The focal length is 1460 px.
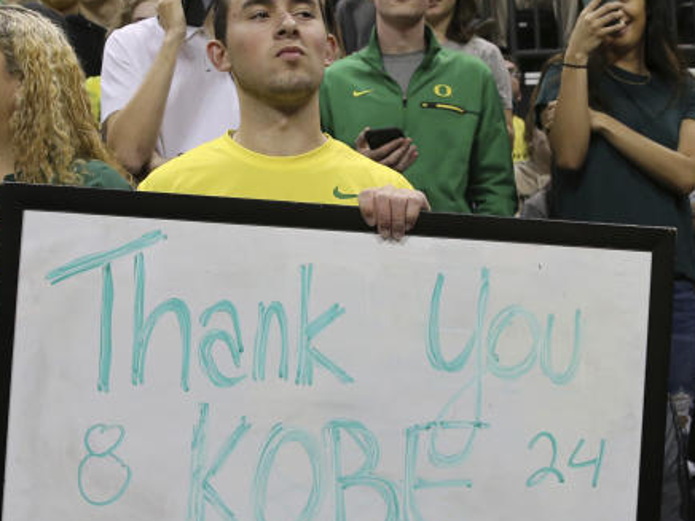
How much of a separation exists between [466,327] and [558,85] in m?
2.46

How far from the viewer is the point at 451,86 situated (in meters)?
4.84

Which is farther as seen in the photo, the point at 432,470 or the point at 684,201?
the point at 684,201

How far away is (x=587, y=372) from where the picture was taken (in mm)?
2860

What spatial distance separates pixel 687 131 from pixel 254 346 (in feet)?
8.75

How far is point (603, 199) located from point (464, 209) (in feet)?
1.72

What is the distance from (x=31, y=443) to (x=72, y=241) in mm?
376

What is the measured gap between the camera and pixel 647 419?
2873mm

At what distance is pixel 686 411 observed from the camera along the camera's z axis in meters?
4.58

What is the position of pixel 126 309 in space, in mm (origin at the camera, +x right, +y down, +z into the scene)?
(-409, 92, 2700)

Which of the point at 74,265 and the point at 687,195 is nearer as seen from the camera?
the point at 74,265

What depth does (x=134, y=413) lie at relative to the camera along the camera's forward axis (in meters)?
2.70

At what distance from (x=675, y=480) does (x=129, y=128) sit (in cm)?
207

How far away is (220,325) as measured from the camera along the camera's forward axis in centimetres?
274

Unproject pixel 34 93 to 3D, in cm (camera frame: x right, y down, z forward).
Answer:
(-74, -39, 342)

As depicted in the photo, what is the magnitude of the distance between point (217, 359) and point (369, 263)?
0.34 m

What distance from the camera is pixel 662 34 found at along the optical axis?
5.11 m

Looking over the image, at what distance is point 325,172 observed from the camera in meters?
3.23

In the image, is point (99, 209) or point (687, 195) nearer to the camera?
point (99, 209)

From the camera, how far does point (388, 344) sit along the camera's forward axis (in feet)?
9.19

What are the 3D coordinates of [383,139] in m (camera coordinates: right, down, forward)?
(0.10, -0.33, 3.95)
